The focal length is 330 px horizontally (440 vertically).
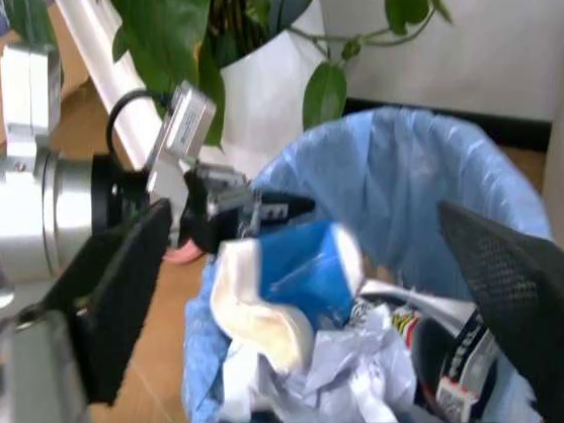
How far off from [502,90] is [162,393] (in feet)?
3.123

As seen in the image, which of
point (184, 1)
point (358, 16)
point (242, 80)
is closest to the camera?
point (184, 1)

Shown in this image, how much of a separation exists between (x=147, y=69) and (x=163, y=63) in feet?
0.220

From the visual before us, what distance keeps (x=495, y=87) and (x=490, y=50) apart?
0.227 ft

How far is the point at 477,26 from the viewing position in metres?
0.758

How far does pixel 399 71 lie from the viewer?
0.931 metres

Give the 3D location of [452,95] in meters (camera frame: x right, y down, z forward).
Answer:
(0.444, -0.227, 0.861)

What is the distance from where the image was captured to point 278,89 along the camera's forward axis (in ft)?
2.000

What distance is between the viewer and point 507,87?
773mm

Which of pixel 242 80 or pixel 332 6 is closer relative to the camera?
pixel 242 80

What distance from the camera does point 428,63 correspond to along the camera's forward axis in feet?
2.845

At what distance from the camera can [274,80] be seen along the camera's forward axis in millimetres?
594

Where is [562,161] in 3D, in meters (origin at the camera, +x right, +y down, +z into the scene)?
(0.300, -0.040, 0.356)

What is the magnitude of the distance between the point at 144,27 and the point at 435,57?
2.384 feet

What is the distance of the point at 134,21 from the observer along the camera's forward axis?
43.9cm

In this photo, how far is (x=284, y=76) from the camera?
0.607 meters

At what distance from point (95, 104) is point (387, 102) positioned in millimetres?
981

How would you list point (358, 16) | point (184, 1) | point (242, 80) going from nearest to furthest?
point (184, 1) < point (242, 80) < point (358, 16)

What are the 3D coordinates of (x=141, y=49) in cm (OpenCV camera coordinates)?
(-20.3, -17.6, 46.2)

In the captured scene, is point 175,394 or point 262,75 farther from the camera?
point 175,394

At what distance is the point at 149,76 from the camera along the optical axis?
1.582 ft

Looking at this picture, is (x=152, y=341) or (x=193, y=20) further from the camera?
(x=152, y=341)
